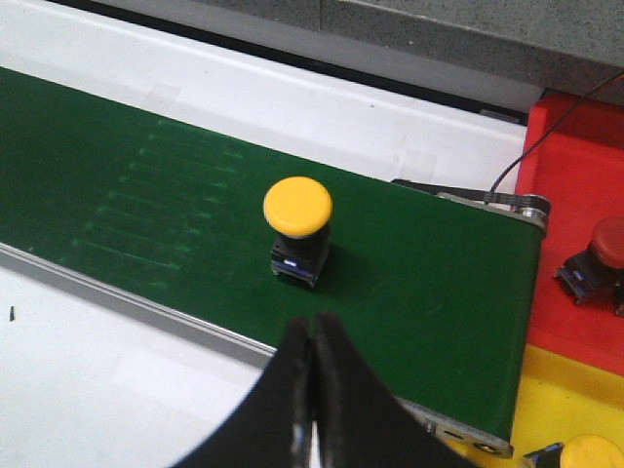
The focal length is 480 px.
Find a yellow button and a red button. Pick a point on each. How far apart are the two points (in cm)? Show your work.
Yellow button: pixel (297, 204), depth ≈ 26.4 cm
Red button: pixel (607, 238), depth ≈ 32.4 cm
Difference in the image plane ≈ 20.7 cm
Depth difference = 32.4 − 26.4 = 6.0 cm
Total distance = √(difference in the image plane² + depth difference²) = √(20.7² + 6.0²) = 21.6 cm
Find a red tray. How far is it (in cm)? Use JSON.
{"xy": [575, 170], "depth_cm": 44.4}
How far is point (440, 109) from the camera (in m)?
0.492
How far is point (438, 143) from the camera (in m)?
0.468
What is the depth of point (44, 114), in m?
0.403
